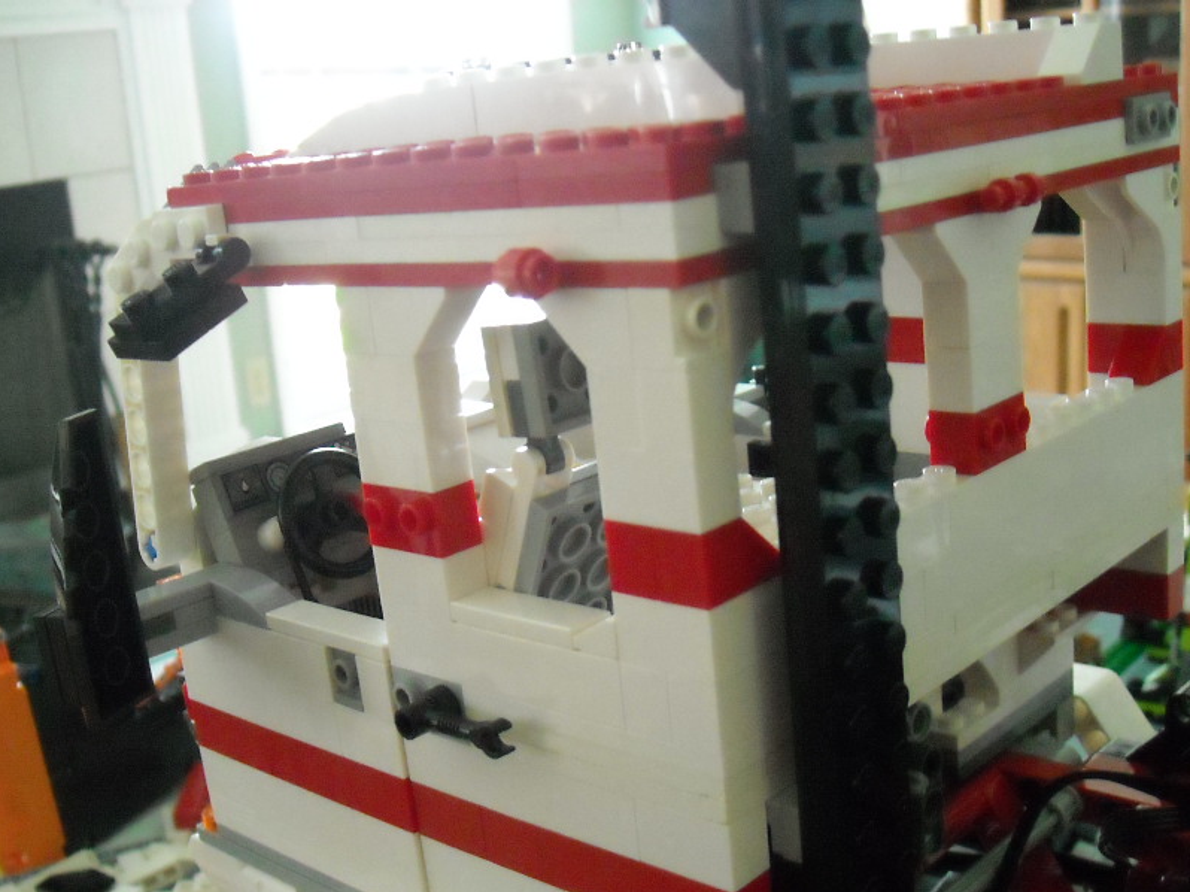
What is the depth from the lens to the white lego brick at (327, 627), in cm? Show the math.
Edges: (267, 615), (388, 642)
Physical size parallel to the image plane ≈ 2.0 cm
Size in pixels = √((388 - 267)² + (642 - 615)²) = 124 px
Focal length ≈ 1540 px
Distance from the camera = focal length · physical size / size in pixels = 1540 · 2.0 / 124 = 24.8 cm
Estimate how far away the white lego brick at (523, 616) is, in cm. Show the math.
Edges: (451, 604), (611, 634)
Physical size parallel to the image plane ≈ 2.3 cm
Size in pixels = √((611 - 451)² + (634 - 604)²) = 163 px
Distance from the camera = focal length · physical size / size in pixels = 1540 · 2.3 / 163 = 21.7 cm
